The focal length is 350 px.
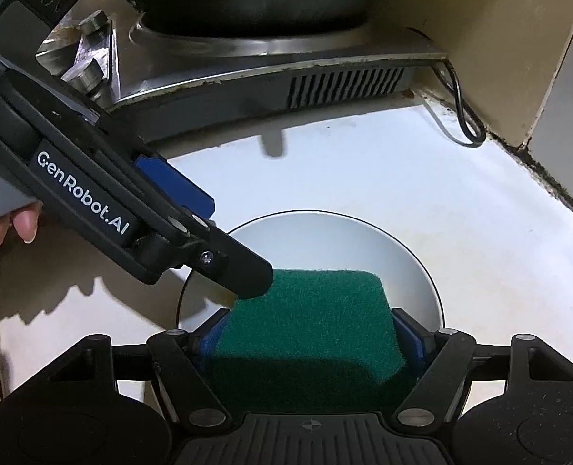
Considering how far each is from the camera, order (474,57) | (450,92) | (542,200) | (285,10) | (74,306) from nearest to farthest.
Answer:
(74,306), (285,10), (542,200), (474,57), (450,92)

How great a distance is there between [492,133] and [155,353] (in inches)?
16.19

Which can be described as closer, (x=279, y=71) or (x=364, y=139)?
(x=279, y=71)

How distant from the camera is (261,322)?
0.12 metres

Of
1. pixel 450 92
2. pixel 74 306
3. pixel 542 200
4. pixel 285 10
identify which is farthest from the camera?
pixel 450 92

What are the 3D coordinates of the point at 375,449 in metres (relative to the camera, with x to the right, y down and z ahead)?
(0.014, 0.036, 0.049)

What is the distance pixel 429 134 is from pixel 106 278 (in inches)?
12.95

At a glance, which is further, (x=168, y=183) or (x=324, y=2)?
(x=324, y=2)

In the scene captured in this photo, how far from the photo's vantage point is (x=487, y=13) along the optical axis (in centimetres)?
28.7

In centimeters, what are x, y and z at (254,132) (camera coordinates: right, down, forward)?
(-3.1, -9.4, 32.6)

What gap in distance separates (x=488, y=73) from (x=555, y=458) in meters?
0.40

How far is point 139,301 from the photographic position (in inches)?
8.09

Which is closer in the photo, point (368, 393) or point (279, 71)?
point (368, 393)

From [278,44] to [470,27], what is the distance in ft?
0.77

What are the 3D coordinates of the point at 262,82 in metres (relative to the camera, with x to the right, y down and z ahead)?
(-0.021, -0.123, 0.274)

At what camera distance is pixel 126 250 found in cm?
9.9

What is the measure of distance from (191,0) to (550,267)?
1.188ft

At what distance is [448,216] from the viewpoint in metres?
0.27

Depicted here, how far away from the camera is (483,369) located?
0.07 meters

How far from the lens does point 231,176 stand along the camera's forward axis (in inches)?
11.17

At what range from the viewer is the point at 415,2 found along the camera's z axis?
0.37 metres

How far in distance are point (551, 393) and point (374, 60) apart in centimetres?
30.0

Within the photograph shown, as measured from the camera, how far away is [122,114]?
235mm
